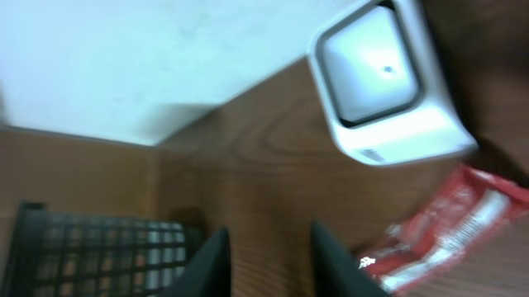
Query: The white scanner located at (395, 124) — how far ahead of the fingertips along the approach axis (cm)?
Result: 10.8 centimetres.
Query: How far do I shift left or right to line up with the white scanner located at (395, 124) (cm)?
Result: 9.4 centimetres to the right.
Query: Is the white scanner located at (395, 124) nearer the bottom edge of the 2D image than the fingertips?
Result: No.
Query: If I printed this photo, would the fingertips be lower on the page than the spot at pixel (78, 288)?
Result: No.
